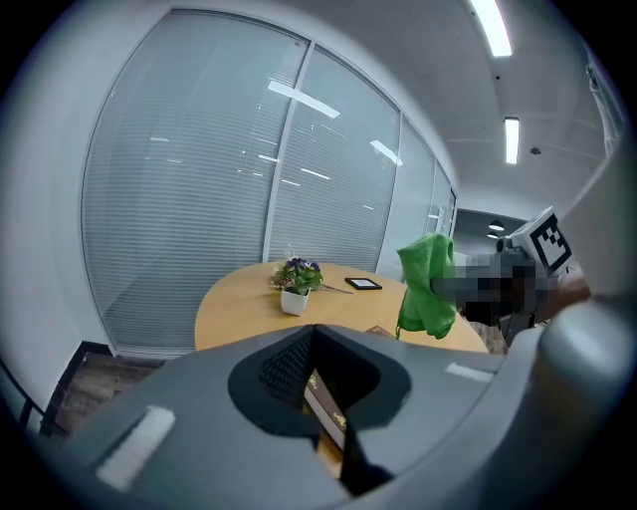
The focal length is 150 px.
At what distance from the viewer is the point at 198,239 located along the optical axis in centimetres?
62.5

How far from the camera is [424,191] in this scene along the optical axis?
5.507 feet

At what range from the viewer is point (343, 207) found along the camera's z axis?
40.77 inches

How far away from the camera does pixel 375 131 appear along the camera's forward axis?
3.356ft

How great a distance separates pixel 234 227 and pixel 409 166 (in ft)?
5.915

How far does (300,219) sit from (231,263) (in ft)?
1.516

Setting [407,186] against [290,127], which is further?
[407,186]

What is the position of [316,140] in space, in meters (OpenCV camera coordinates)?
(0.002, -0.690, 0.803)

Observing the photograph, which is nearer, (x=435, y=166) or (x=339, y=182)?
(x=339, y=182)

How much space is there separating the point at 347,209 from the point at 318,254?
15.35 inches

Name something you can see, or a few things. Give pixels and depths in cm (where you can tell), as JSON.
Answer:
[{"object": "cloth", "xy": [426, 285], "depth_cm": 16.7}, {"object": "flowers", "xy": [296, 285], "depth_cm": 35.8}, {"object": "book", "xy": [326, 402]}]

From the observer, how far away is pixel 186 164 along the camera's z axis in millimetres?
506

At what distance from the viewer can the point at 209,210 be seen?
2.041 ft

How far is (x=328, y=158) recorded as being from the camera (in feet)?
2.884

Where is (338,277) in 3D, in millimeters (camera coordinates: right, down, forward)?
(118, 125, 755)

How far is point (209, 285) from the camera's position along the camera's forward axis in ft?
2.302

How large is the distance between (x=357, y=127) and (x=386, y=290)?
116.7cm

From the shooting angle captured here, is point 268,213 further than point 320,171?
No
